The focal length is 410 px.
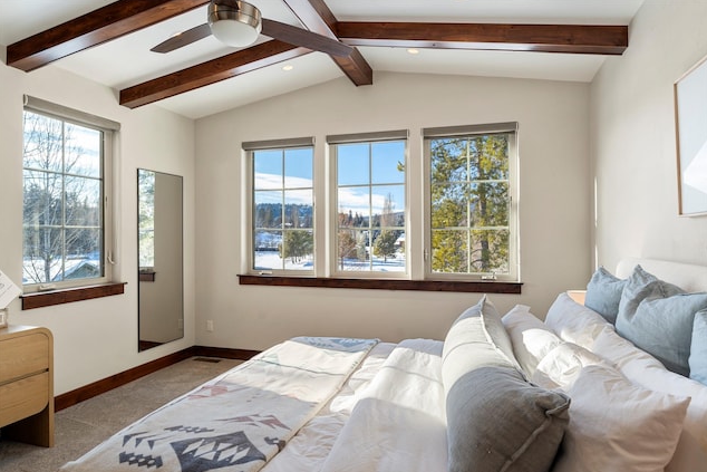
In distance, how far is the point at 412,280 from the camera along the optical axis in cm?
368

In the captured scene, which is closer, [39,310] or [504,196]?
[39,310]

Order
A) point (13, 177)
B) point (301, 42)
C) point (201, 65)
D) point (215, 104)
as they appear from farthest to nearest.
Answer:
point (215, 104) > point (201, 65) > point (13, 177) > point (301, 42)

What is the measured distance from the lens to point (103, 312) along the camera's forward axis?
336 cm

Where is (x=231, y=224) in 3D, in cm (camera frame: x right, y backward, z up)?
(-128, -429, 12)

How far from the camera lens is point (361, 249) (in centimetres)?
398

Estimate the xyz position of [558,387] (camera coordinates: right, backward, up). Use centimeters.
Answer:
(61, -122, -45)

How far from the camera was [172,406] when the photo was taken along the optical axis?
1.63 meters

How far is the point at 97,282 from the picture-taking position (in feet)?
11.3

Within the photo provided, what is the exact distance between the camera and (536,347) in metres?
1.58

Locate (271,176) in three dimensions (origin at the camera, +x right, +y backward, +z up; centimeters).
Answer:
(-86, -428, 62)

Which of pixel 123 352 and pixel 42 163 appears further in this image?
pixel 123 352

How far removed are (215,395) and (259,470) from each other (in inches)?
23.3

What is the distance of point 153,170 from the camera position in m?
3.88

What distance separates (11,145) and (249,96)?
200 centimetres

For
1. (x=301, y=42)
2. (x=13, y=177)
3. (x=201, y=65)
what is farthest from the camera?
(x=201, y=65)

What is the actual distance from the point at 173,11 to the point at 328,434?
238cm

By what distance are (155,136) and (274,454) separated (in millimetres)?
3498

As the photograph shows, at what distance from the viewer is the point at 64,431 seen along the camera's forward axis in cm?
267

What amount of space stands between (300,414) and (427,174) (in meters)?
2.67

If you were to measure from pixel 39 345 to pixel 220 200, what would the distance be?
219 cm

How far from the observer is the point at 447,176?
3709 mm
